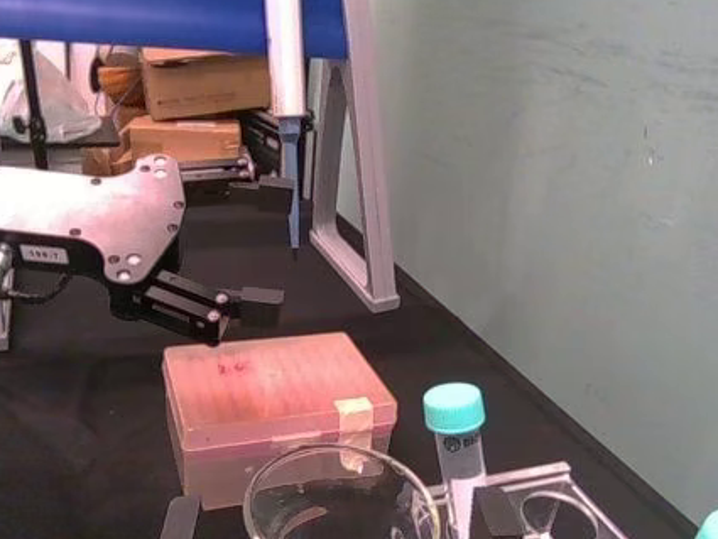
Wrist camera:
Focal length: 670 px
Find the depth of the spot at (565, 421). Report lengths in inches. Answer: 18.1 in
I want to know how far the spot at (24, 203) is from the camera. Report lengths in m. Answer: 0.290 m
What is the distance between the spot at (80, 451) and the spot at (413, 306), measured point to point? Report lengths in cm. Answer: 31.3 cm
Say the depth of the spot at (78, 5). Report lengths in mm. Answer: 428 mm
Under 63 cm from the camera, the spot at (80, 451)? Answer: yes
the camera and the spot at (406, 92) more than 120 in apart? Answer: no
